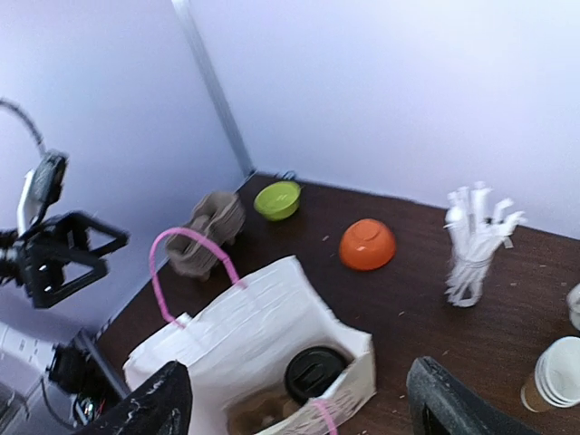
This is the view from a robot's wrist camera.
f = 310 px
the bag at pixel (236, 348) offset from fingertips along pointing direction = 18 cm
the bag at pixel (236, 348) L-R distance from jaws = 7 cm to the left
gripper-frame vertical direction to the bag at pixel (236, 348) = down
